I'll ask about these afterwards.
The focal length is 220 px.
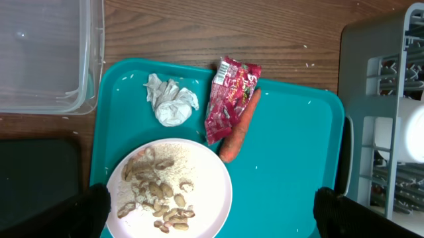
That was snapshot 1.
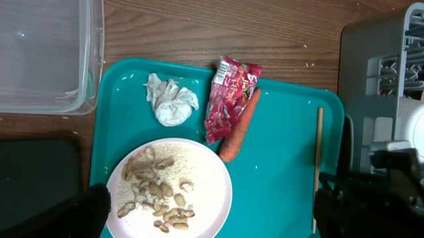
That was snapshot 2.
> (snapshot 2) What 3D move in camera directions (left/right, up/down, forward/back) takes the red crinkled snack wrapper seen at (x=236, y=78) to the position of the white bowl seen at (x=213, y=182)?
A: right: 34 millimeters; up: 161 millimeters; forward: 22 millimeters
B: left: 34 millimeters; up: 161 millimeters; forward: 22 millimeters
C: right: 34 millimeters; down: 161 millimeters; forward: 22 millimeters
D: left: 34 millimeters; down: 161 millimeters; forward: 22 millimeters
D
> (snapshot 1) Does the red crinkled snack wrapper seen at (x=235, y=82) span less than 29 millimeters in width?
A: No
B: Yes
A
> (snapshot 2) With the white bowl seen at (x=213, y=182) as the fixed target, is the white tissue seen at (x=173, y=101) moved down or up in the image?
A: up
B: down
B
